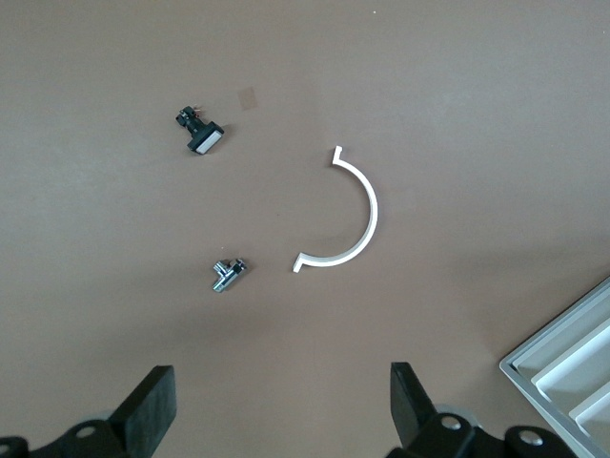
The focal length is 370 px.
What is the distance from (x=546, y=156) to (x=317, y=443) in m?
0.577

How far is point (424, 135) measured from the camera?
539mm

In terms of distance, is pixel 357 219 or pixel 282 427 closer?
pixel 357 219

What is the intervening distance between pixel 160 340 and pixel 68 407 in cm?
20.1

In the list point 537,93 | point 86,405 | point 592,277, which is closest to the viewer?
point 537,93

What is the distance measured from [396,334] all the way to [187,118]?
454 mm

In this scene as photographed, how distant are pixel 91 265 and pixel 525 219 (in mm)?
670

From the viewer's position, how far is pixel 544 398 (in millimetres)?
480

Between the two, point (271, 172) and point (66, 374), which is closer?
point (271, 172)

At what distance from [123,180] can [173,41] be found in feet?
0.704

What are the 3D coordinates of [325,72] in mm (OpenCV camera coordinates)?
(25, -230, 527)

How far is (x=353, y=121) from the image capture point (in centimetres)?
53.7

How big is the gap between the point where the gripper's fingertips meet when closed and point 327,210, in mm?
405

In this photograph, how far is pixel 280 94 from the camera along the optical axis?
53.2 centimetres

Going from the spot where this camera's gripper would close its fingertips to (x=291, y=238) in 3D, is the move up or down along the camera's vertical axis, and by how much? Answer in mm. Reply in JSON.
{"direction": "up", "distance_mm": 55}

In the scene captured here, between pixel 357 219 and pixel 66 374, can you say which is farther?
pixel 66 374

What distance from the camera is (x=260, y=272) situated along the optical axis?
1.871 feet

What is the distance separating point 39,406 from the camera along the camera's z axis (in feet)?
1.986

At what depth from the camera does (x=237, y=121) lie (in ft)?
1.764

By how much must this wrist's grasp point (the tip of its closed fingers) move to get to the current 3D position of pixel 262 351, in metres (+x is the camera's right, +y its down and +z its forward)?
(-0.062, 0.127, 0.425)

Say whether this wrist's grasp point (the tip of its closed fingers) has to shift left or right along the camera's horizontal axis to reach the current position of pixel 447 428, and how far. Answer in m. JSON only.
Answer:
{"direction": "right", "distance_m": 0.049}

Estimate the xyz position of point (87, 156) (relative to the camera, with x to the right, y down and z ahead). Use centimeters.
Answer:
(-32.9, -11.4, 54.7)

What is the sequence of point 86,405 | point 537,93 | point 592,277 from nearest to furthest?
point 537,93 < point 592,277 < point 86,405

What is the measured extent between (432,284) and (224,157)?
0.370 m

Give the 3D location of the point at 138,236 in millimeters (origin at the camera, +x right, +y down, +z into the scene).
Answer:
(-259, 4, 564)

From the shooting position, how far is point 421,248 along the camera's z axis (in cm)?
56.3

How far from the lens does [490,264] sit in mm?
566
